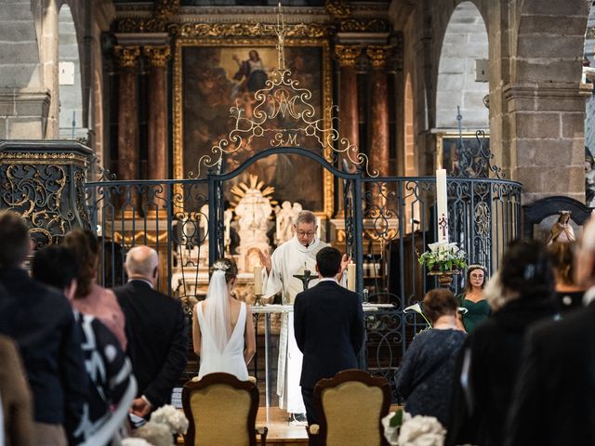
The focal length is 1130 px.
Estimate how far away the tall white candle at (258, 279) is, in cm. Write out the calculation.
Opposite edges: (258, 265), (258, 296)
Actual size ≈ 26.1 cm
Apparent size = 296 − 265 = 31 px
Distance = focal length × actual size ÷ apparent size = 1130 × 26.1 ÷ 31 = 951.4 cm
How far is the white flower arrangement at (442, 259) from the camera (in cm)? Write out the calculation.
Opposite edges: (418, 258), (466, 256)
Actual size ≈ 37.4 cm
Apparent size = √((466 − 418)² + (258 − 256)²) = 48 px
Distance = focal length × actual size ÷ apparent size = 1130 × 37.4 ÷ 48 = 880.5 cm
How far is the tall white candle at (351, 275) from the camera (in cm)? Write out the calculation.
Opposite edges: (351, 262), (351, 290)
Actual size ≈ 23.7 cm
Apparent size = 290 − 262 = 28 px
Distance = focal length × actual size ÷ apparent size = 1130 × 23.7 ÷ 28 = 956.5 cm
